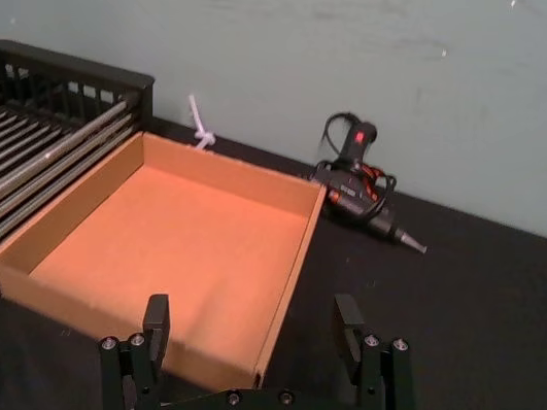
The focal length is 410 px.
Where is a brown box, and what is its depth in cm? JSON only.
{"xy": [208, 230], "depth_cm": 37.0}
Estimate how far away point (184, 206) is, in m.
0.395
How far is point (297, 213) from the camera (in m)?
0.400
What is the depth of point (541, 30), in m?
0.341
